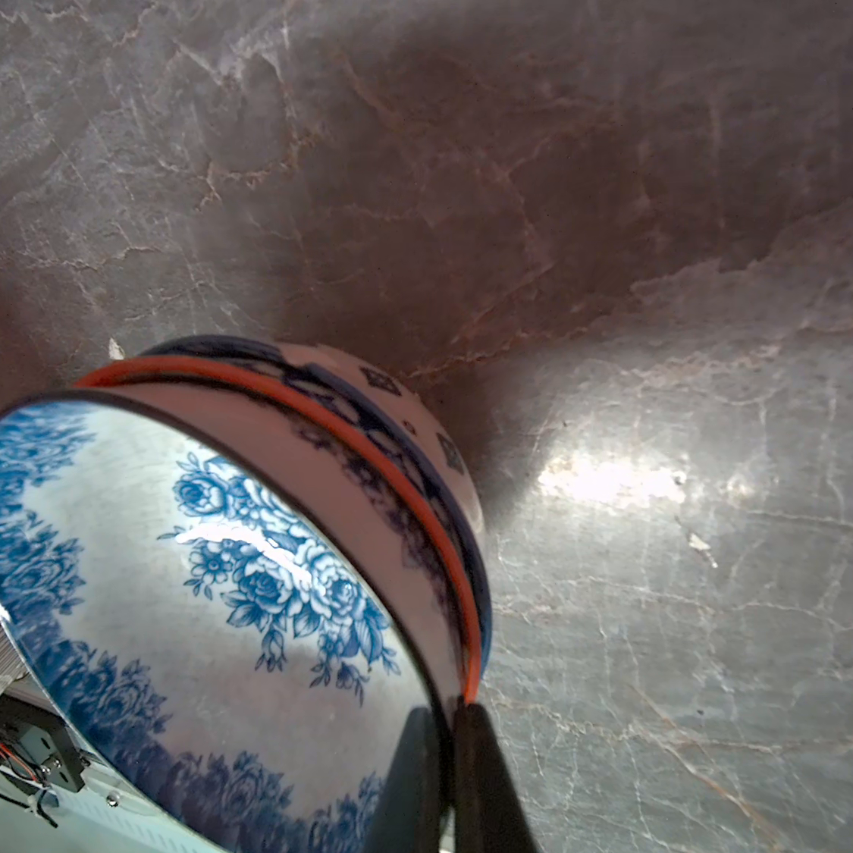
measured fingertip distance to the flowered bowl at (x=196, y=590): 9.4 cm.
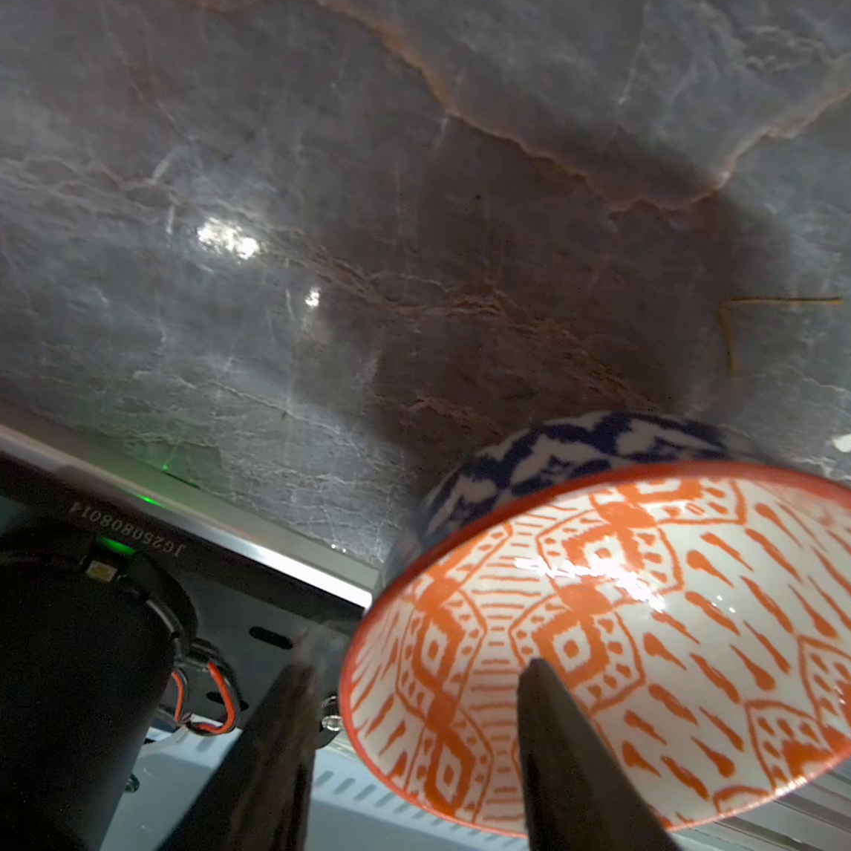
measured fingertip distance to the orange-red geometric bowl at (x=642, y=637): 8.3 cm.
